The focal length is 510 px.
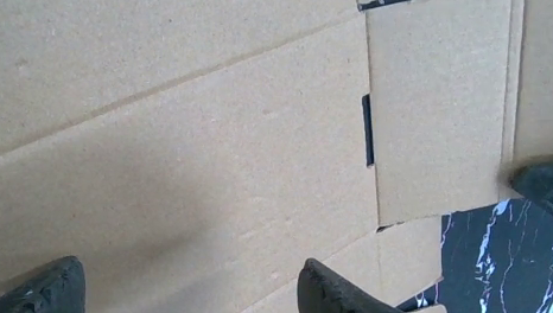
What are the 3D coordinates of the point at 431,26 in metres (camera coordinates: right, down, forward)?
(0.058, -0.049, 0.214)

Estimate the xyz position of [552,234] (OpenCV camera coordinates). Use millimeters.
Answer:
(169, 49, 343)

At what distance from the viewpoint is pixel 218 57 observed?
0.512 feet

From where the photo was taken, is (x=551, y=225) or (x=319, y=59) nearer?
(x=319, y=59)

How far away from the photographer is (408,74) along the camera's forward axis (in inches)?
8.39

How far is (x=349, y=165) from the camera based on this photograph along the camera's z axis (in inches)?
8.04

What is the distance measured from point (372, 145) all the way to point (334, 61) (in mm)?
41

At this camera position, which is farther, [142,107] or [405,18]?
[405,18]

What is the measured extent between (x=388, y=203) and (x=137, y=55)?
0.131m

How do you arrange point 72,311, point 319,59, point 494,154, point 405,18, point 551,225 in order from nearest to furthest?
point 72,311, point 319,59, point 405,18, point 494,154, point 551,225

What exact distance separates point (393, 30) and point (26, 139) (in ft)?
0.450

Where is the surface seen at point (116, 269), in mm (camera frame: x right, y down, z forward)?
(-48, 34, 149)

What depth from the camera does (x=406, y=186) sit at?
231 millimetres

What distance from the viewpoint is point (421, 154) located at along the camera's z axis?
23.2 centimetres

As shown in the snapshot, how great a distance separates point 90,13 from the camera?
0.421 feet

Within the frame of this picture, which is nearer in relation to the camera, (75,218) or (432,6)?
(75,218)

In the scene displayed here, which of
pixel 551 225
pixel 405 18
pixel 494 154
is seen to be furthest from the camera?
pixel 551 225

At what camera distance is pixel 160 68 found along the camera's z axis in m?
0.144

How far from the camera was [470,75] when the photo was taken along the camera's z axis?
0.781 ft

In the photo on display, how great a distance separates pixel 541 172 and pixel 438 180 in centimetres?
4.0

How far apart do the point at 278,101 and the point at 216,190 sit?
1.42 inches

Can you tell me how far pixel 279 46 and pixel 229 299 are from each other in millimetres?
89

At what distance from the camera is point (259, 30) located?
0.163 m
